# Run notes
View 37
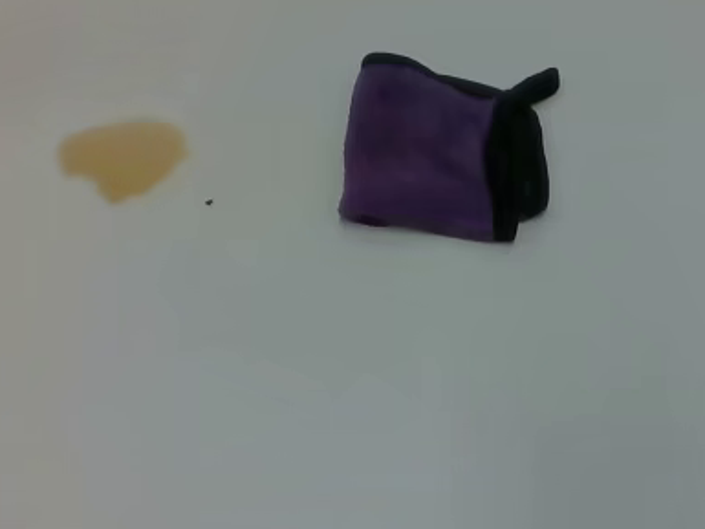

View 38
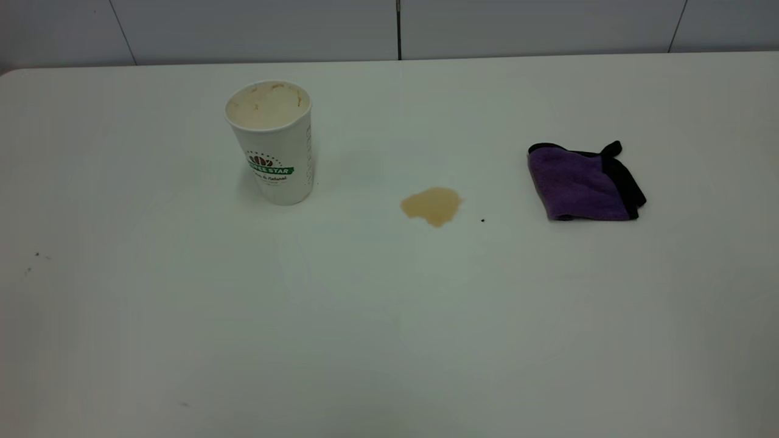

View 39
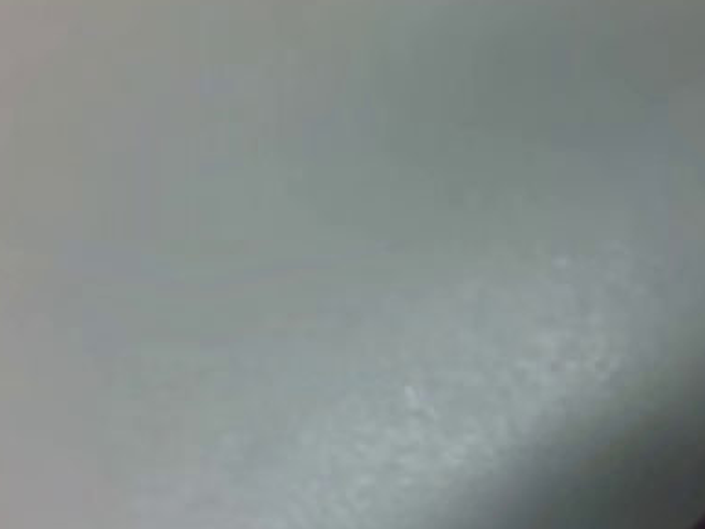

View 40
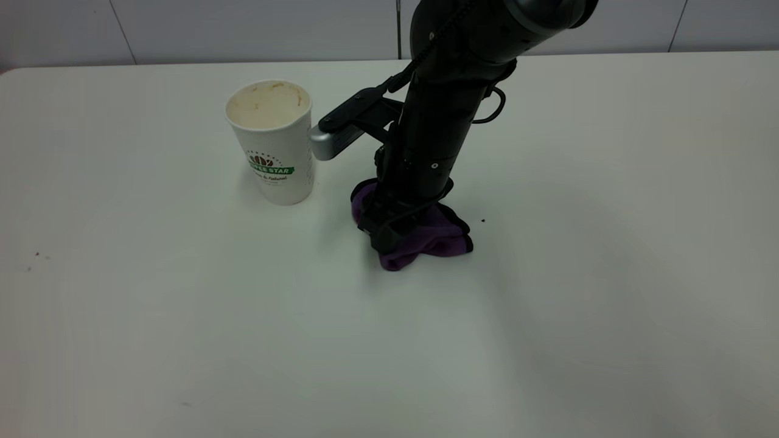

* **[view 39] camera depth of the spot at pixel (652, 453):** 13.7 centimeters.
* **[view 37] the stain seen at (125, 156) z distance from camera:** 62.9 centimeters.
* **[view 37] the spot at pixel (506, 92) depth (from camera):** 64.7 centimeters.
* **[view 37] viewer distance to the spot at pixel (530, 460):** 51.2 centimeters.
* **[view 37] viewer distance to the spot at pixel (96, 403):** 53.8 centimeters.
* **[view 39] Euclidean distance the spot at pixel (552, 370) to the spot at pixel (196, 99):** 5.6 centimeters.
